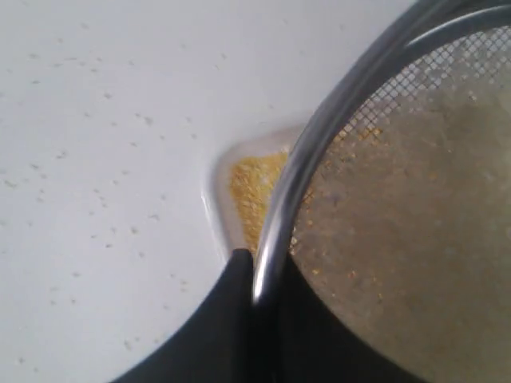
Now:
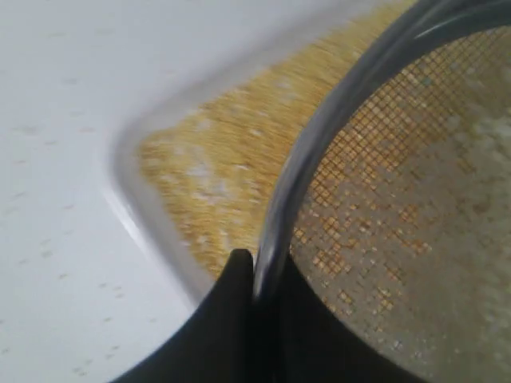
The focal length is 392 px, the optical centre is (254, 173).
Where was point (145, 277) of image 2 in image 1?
[200, 276]
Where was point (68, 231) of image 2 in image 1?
[150, 216]
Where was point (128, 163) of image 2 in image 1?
[220, 176]
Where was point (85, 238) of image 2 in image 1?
[162, 227]
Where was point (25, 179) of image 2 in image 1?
[132, 162]
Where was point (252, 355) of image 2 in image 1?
on the gripper
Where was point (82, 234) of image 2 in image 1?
[161, 223]
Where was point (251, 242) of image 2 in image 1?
hidden
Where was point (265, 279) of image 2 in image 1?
on the gripper
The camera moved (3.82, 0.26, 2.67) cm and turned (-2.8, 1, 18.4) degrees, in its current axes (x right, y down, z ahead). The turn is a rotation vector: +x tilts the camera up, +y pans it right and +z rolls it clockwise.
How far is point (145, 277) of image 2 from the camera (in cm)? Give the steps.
Same point in image 1: (200, 276)
Lens distortion: small
With the camera's turn undone = (200, 276) rotated by (2.8, -1, -18.4) degrees = (226, 269)
Parallax in x = 226 - 145 = 81 px
Pixels from centre = 226 - 254 = -28 px
Depth = (focal length · move right - pixels from centre · move ahead) / parallax = (392 · 3.82 - (-28) · 2.67) / 81 = (1497.44 - (-74.76)) / 81 = 1572.2 / 81 = 19.4 cm
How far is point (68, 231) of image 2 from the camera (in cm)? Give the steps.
Same point in image 1: (150, 216)
Lens distortion: small
With the camera's turn undone = (150, 216) rotated by (2.8, -1, -18.4) degrees = (159, 229)
Parallax in x = 159 - 68 = 91 px
Pixels from centre = 159 - 254 = -95 px
Depth = (focal length · move right - pixels from centre · move ahead) / parallax = (392 · 3.82 - (-95) · 2.67) / 91 = (1497.44 - (-253.65)) / 91 = 1751.09 / 91 = 19.2 cm
